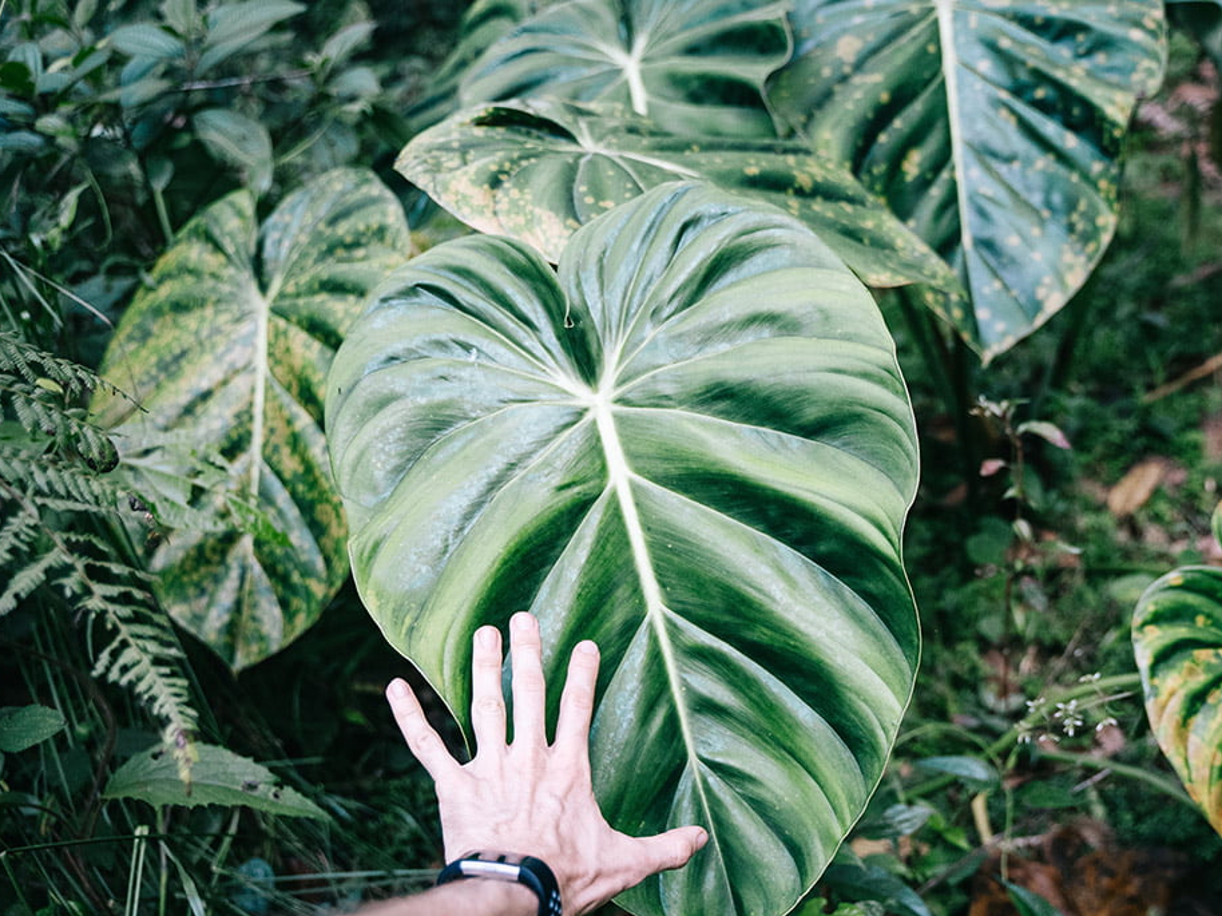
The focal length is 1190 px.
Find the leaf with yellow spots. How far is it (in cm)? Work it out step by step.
Location: (633, 159)
Edge pixels: (407, 145), (951, 270)
Apparent size = √((951 − 407)² + (270 − 145)²) = 558 px
True size ≈ 39.0 cm
Distance from the camera = focal length × true size ÷ apparent size = 1190 × 39.0 ÷ 558 = 83.2 cm
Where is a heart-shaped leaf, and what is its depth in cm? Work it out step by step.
Location: (654, 519)
Edge pixels: (512, 242), (828, 859)
Apparent size = √((828 − 512)² + (859 − 242)²) = 693 px
True size ≈ 37.0 cm
Distance from the camera = focal length × true size ÷ apparent size = 1190 × 37.0 ÷ 693 = 63.5 cm
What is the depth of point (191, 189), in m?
1.160
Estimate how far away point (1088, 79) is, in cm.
91.8
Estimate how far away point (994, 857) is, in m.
0.928
